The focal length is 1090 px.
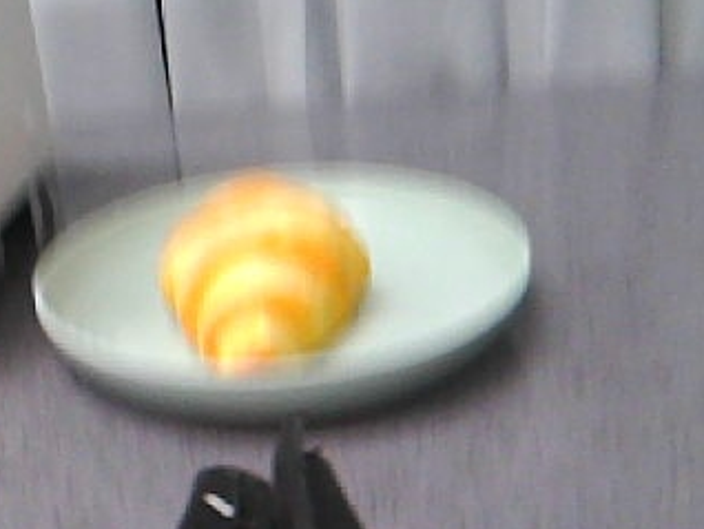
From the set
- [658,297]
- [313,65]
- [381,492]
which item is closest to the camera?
[381,492]

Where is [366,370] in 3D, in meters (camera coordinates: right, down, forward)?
(0.004, 0.034, 0.354)

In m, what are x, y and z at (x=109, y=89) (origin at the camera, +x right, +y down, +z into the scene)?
(-0.173, -0.125, 0.766)

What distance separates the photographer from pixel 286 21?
75.1 cm

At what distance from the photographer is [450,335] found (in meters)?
0.366

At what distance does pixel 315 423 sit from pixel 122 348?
9.1cm

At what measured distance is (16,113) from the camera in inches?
20.06

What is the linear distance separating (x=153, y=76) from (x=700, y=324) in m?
0.458

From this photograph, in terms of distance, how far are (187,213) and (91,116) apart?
29.6cm

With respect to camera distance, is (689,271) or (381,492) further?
(689,271)

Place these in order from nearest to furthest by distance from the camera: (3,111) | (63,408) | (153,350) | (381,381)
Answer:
1. (381,381)
2. (63,408)
3. (153,350)
4. (3,111)

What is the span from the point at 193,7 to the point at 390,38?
13.8 centimetres

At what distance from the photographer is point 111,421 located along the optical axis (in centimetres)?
38.2

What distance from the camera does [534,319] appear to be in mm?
440

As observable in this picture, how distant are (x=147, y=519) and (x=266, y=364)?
0.072m

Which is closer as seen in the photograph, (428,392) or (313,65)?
(428,392)

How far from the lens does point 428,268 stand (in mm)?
474

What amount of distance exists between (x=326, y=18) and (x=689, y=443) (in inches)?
19.07

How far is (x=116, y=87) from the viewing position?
0.766 m

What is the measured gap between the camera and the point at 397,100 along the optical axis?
0.769m

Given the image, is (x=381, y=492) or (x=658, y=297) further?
(x=658, y=297)

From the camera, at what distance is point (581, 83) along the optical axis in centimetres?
77.6

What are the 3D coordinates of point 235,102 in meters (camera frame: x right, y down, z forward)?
(-0.083, -0.116, 0.778)
